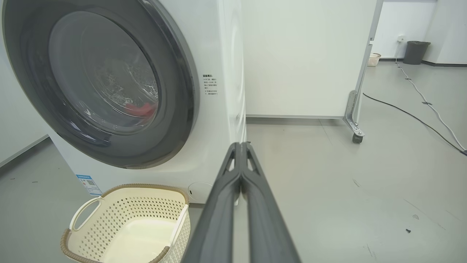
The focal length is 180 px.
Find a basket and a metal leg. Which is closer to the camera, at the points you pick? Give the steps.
Basket: at (133, 231), depth: about 55.4 cm
Metal leg: at (357, 138), depth: about 86.4 cm
Comparison: 55.4 < 86.4
Closer to the camera: basket
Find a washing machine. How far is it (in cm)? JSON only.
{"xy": [127, 65], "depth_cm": 42.3}
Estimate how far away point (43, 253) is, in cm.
50.6
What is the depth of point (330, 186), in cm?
67.3
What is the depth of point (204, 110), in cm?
41.3
